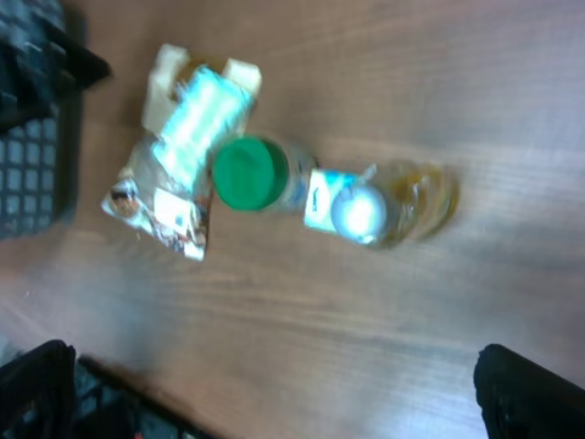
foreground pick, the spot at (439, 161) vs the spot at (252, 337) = the spot at (439, 161)
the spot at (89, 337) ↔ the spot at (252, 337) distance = 32.7 centimeters
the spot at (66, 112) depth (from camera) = 56.7 centimeters
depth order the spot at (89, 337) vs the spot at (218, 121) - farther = the spot at (89, 337)
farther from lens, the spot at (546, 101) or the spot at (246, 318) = the spot at (246, 318)
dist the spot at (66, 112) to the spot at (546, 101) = 59.0 centimeters
